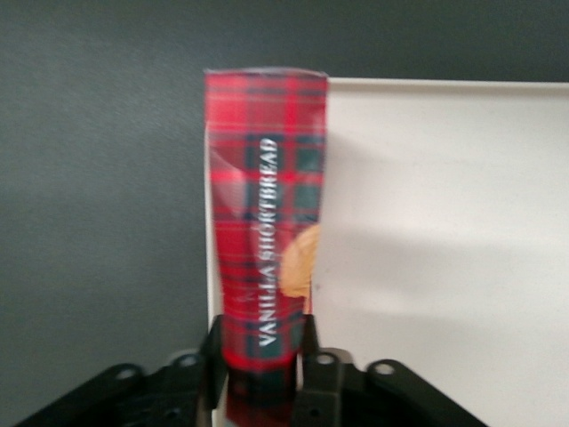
Query: Can you tell me whether the point at (277,81) or the point at (91,225) is closer to the camera?
Result: The point at (277,81).
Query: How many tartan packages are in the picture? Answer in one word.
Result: One
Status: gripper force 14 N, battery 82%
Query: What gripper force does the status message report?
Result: The reported gripper force is 14 N.
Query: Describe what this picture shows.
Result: A black gripper holds a red tartan package labelled vanilla shortbread, with a white tray or box and a dark grey surface behind it.
Query: Let me check the distance from the box near (268,214) to the point at (91,225).
Result: Around 16.4 centimetres.
